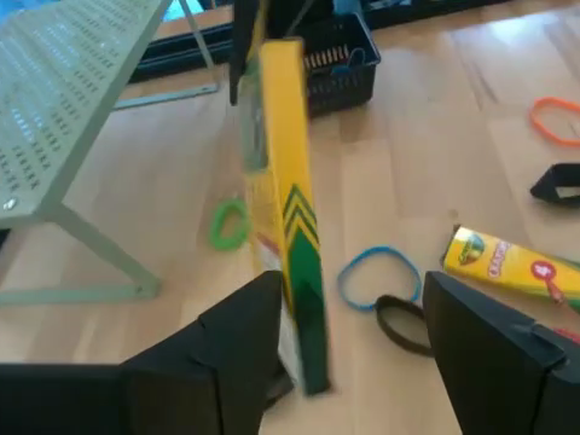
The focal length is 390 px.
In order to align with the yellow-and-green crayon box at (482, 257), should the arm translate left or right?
right
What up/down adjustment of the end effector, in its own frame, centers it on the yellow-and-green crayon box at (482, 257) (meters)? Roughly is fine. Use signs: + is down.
0.06
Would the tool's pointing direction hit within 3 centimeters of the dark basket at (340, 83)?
no
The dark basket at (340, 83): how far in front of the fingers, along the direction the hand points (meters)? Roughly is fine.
0.32
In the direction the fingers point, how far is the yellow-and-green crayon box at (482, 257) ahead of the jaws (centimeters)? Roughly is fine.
15
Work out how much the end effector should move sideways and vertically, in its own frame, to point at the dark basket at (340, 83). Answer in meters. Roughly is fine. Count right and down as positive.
(0.01, -0.05)
